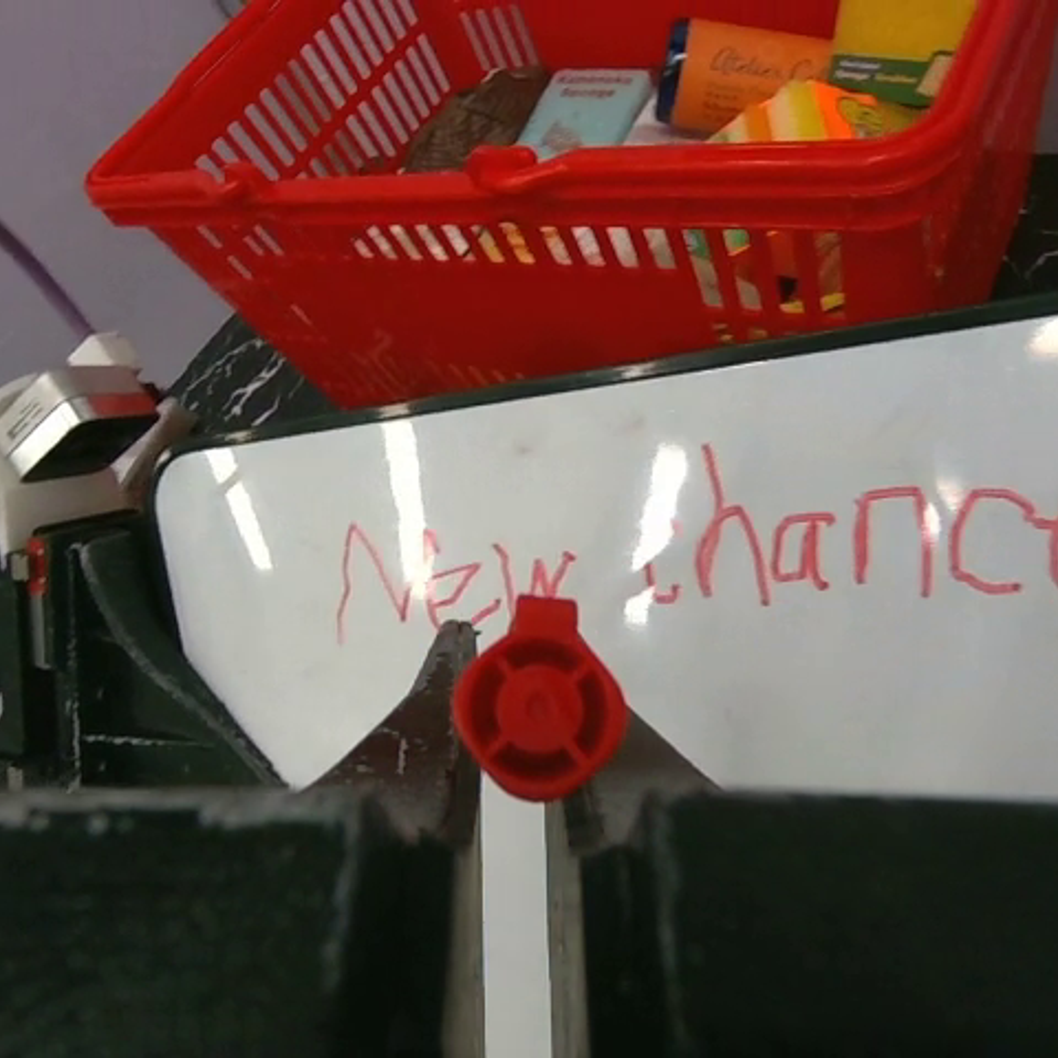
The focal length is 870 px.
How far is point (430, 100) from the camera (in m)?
0.626
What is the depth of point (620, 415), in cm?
25.3
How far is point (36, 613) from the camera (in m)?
0.309
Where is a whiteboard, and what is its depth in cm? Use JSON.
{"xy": [924, 563], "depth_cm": 22.9}
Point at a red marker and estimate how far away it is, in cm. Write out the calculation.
Pixel: (541, 710)
Edges: (503, 640), (579, 789)
Span in the image = √((579 - 503)² + (789 - 640)²) = 167 px
Physical span ≈ 1.5 cm
Distance from the camera = focal length · physical span / span in the image = 870 · 1.5 / 167 = 7.8 cm
